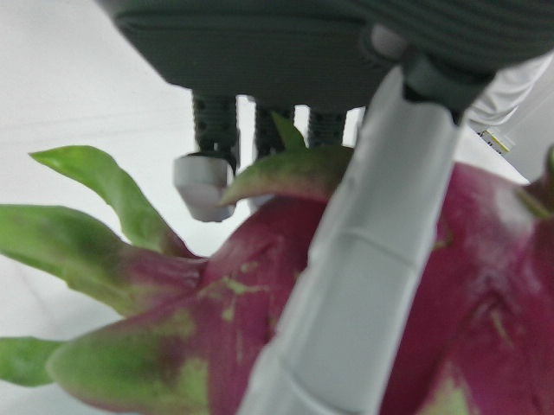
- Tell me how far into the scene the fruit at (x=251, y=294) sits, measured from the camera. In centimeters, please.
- It's 9.2 centimeters away.
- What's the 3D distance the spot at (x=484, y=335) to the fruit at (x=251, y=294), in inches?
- Roughly 1.9 inches.
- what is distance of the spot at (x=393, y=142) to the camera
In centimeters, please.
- Close to 6.8 centimeters.
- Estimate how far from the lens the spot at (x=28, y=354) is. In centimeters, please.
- It's 12.5 centimeters away.
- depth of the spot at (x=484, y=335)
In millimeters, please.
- 78 millimeters, roughly.
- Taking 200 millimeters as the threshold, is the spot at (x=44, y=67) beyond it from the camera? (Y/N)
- Y.
